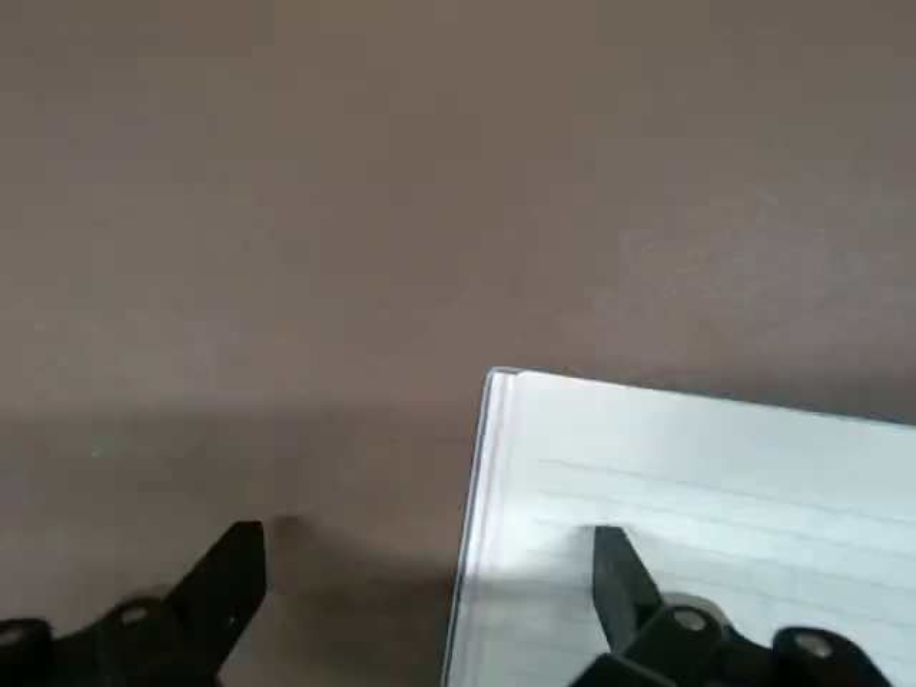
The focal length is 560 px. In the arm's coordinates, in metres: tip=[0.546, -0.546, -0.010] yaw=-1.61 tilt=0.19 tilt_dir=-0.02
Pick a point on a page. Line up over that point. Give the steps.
Page: at (716, 458)
Going straight down, the gripper lands at: (431, 531)
Error right in the picture ≈ 0.073 m
Error up in the picture ≈ 0.023 m
Picture right, in the arm's axes = (cos(yaw), sin(yaw)) = (cos(-1.61), sin(-1.61)) = (-0.039, -0.999)
Picture up, in the arm's axes = (-sin(yaw), cos(yaw)) = (0.999, -0.039)
Move = error right × picture right + error up × picture up = 0.073 × (-0.039, -0.999) + 0.023 × (0.999, -0.039) = (0.020, -0.074) m
Goal = tip + move = (0.546, -0.546) + (0.020, -0.074) = (0.566, -0.620) m
Length of the move = √(0.020² + (-0.074)²) = 0.077 m
Already lined up (within 0.02 m)? 0.077 ≥ 0.02, so no
